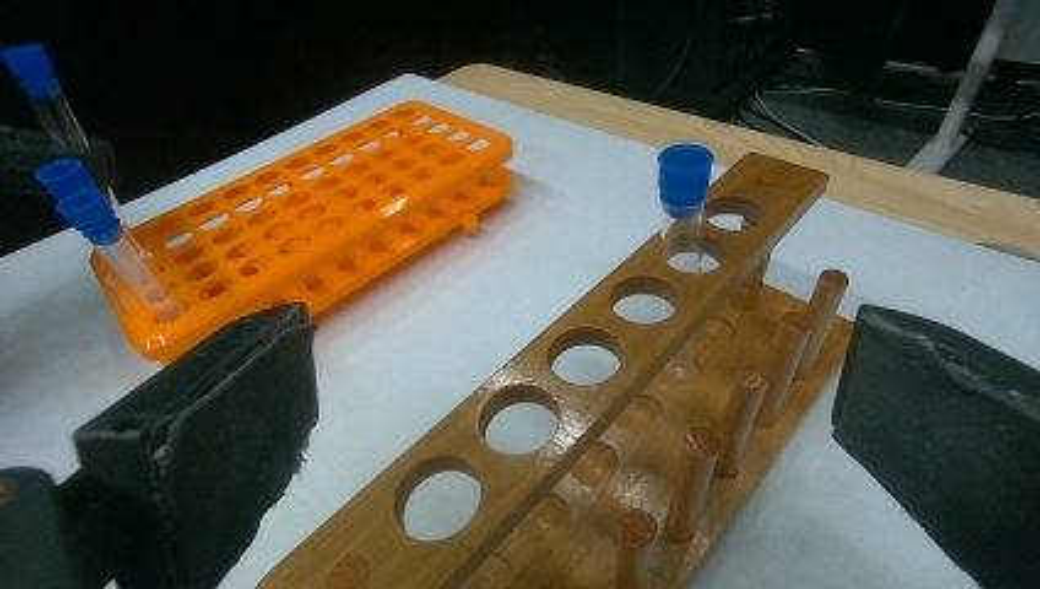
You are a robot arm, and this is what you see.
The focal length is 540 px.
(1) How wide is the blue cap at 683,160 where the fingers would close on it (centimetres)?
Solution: From the image, the width of the blue cap at 683,160 is estimated at 1.4 centimetres.
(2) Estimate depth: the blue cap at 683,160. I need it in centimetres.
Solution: The picture puts the blue cap at 683,160 at a depth of 16.3 centimetres.
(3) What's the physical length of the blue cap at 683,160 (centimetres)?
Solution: Lengthwise, the blue cap at 683,160 comes in at around 2.2 centimetres.
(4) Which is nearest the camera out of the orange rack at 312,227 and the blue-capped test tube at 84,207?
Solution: Between the blue-capped test tube at 84,207 and the orange rack at 312,227, the nearer to the camera turns out to be the blue-capped test tube.
